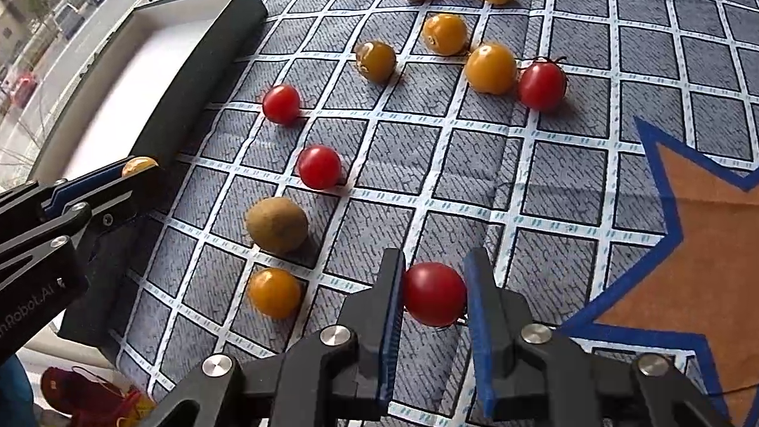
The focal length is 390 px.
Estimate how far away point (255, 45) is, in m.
0.26
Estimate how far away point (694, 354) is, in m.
0.11
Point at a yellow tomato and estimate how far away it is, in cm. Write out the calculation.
Location: (489, 68)
Edges: (464, 68), (516, 68)
Size in the image = 516 - 464 = 52 px
Actual size: about 2.5 cm
Depth = focal length * actual size / size in the image = 390 * 2.5 / 52 = 18.8 cm
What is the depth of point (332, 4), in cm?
26.2
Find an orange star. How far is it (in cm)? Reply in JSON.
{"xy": [735, 283], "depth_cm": 11.8}
